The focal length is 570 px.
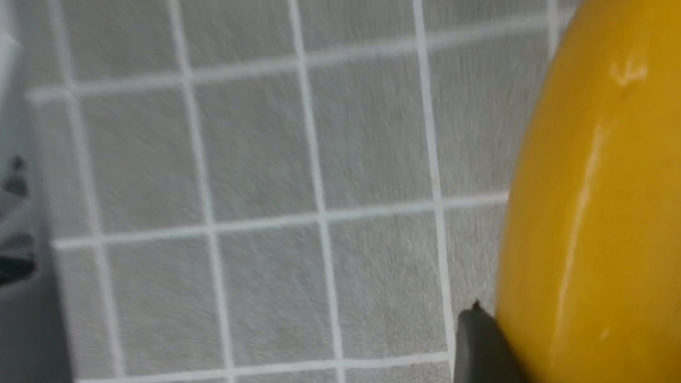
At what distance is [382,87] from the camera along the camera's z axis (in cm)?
21.1

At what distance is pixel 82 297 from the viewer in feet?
0.736

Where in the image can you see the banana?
[615,217]

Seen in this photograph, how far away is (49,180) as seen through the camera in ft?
0.749

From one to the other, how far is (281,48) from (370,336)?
113 millimetres

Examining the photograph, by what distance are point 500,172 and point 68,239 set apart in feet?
0.551

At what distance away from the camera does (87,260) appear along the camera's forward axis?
225mm

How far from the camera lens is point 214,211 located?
0.219 meters

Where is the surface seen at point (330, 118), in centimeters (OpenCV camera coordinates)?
(-0.4, -2.7, 21.3)

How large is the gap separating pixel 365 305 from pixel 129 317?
0.092 meters

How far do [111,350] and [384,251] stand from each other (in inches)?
4.49

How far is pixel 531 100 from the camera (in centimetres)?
20.5

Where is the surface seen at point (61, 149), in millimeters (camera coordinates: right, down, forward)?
(-110, -16, 227)

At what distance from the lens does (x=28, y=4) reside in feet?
0.766

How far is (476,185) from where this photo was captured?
8.15 inches
